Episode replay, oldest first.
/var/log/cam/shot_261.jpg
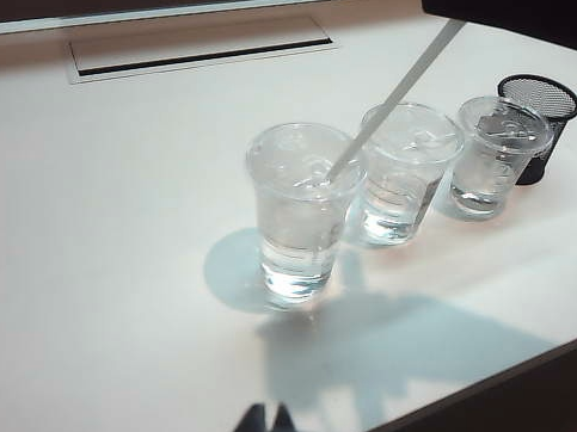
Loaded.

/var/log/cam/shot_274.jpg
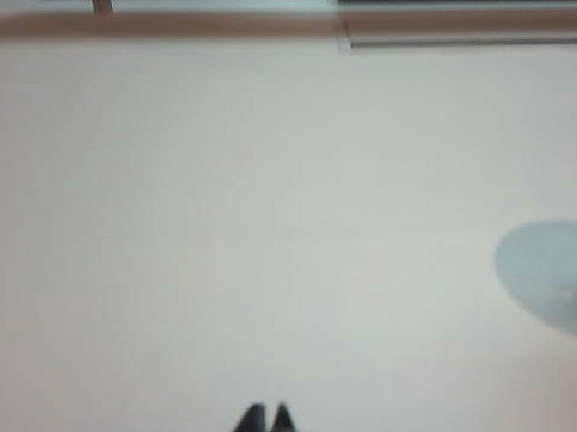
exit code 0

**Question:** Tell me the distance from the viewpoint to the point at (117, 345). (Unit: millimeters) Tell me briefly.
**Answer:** Depth: 286 millimetres.

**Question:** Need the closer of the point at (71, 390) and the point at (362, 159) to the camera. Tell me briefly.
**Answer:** It's the point at (71, 390).

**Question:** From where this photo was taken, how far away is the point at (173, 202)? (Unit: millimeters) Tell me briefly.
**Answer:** I'd estimate 386 millimetres.

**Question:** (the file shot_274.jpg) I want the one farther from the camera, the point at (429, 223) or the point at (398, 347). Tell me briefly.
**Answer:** I'd go with the point at (429, 223).

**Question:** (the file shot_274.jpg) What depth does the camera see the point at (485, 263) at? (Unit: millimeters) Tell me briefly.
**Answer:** Around 325 millimetres.

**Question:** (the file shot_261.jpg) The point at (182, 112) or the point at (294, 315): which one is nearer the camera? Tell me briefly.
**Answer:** Looks like the point at (294, 315).

